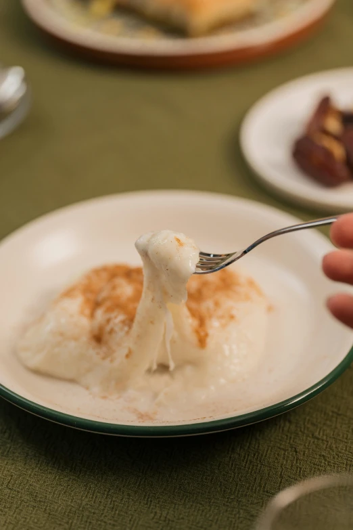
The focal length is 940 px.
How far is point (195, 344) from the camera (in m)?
0.512
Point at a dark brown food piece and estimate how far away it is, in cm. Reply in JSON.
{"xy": [322, 159], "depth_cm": 67.0}
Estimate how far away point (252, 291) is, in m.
0.555
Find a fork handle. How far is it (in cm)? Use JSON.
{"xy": [293, 230], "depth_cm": 49.2}
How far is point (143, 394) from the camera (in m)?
0.508
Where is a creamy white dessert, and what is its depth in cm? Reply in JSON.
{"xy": [151, 328], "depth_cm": 50.4}
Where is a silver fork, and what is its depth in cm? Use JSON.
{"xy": [232, 257], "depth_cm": 50.0}
